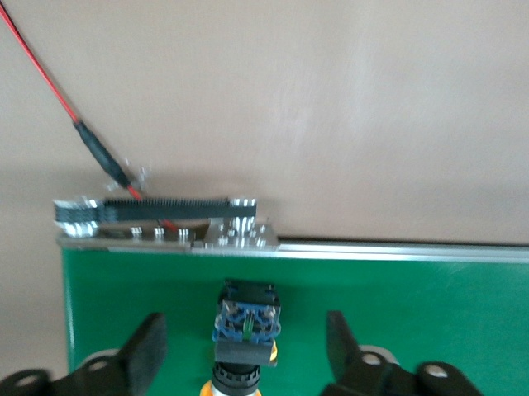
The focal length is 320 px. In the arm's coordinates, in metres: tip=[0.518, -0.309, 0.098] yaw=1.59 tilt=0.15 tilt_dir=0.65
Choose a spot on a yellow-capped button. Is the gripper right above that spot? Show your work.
Yellow-capped button: pixel (246, 326)
Going straight down, the gripper lands at: (246, 309)
Error right in the picture ≈ 0.000 m
Error up in the picture ≈ -0.008 m
Picture right, in the arm's axes = (cos(yaw), sin(yaw)) = (cos(1.59), sin(1.59)) = (-0.019, 1.000)
Picture up, in the arm's axes = (-sin(yaw), cos(yaw)) = (-1.000, -0.019)
Move = error right · picture right + error up · picture up = 0.000 · (-0.019, 1.000) + (-0.008) · (-1.000, -0.019) = (0.008, 0.000) m
Target = tip + move = (0.518, -0.309) + (0.008, 0.000) = (0.526, -0.309) m
Distance to move = √(0.008² + 0.000²) = 0.008 m
Lined up (within 0.02 m)? 0.008 < 0.02, so yes
